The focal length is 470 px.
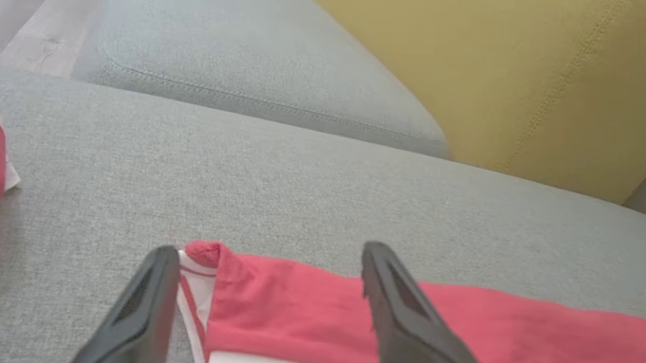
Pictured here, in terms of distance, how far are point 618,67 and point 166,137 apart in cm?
63.0

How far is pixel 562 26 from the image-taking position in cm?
69.5

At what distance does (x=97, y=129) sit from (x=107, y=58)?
29.2cm

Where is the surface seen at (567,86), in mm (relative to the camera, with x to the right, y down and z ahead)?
(338, -131, 695)

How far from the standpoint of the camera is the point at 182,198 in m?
0.278

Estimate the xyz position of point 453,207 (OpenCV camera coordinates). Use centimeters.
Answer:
(11.1, 2.3, 41.2)

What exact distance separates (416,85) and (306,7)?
0.385m

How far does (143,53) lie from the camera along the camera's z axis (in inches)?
22.66

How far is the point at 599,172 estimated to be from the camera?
78.5 centimetres

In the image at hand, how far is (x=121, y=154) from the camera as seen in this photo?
0.296 m

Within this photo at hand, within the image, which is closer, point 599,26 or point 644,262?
point 644,262

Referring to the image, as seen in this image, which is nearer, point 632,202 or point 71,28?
point 632,202

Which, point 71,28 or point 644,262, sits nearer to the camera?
point 644,262

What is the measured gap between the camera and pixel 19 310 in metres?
0.174

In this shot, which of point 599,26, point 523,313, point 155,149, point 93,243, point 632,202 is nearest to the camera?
point 93,243

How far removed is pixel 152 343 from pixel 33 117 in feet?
0.953

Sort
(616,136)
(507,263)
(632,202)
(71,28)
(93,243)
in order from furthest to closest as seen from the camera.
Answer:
(71,28) → (632,202) → (616,136) → (507,263) → (93,243)

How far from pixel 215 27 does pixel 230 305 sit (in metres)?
0.602

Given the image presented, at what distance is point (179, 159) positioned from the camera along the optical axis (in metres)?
0.318

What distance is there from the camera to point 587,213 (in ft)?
1.807

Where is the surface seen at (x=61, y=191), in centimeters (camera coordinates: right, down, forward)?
(-14.5, 0.5, 24.2)

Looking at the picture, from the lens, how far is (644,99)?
2.365ft

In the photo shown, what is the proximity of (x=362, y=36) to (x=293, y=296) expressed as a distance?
1.084 metres
